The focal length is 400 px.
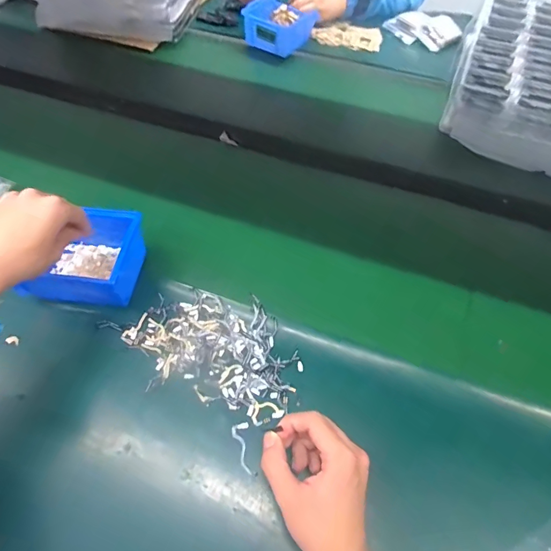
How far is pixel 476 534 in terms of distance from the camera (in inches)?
15.19

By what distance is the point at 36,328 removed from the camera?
496mm

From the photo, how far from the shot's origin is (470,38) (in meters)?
0.802

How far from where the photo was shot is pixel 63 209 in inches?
15.87

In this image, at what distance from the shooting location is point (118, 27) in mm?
864

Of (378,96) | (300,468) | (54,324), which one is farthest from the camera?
(378,96)

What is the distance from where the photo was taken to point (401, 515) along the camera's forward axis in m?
0.411

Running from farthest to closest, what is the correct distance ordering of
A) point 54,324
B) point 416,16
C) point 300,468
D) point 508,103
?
point 416,16 → point 508,103 → point 54,324 → point 300,468

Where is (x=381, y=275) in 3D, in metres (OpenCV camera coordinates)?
(0.151, 0.000, 0.571)

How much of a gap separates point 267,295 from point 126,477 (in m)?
0.301

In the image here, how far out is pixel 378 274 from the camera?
573 mm

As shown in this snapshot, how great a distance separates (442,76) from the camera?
84.7 centimetres

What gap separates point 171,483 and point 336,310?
30.8 cm

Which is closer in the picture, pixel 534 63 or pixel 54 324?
pixel 54 324

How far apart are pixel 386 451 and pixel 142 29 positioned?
922 mm

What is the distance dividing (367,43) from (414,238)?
1.839ft

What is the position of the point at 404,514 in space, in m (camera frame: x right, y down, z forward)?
(0.131, 0.244, 0.411)

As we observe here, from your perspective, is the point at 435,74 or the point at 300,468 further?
the point at 435,74

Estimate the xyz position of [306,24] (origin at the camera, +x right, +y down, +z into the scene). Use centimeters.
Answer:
(6.7, -54.4, 87.5)

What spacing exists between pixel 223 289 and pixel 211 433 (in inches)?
8.96

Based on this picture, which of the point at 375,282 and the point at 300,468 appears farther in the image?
the point at 375,282

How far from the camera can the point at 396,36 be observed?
911 millimetres

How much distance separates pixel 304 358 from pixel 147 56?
0.774m
